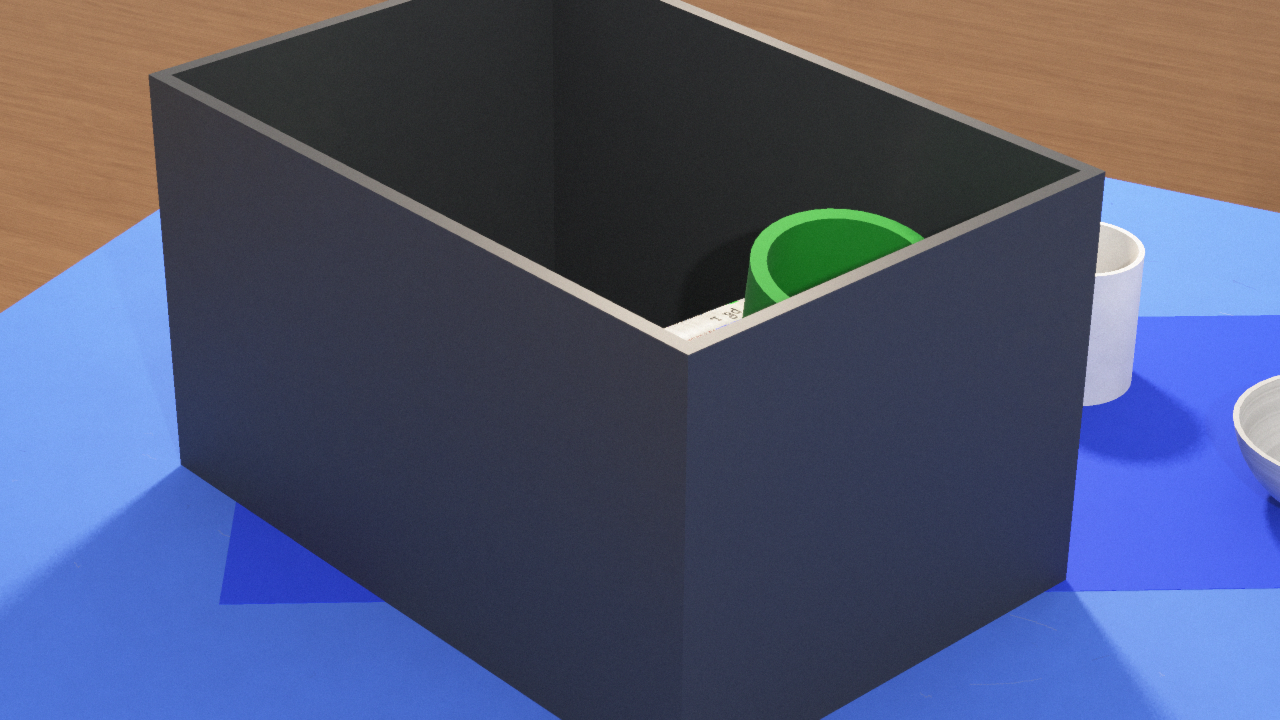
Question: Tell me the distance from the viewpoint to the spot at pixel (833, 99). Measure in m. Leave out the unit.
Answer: 1.37

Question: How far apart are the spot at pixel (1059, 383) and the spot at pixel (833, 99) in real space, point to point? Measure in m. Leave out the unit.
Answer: 0.18

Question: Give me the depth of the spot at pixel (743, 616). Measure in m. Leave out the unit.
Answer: 1.20

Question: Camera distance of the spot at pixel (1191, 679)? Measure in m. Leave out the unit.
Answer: 1.29

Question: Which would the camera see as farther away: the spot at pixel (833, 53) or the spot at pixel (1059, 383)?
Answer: spot at pixel (833, 53)

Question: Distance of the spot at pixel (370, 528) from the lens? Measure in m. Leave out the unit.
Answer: 1.33

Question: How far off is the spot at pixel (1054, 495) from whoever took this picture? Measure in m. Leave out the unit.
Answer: 1.33

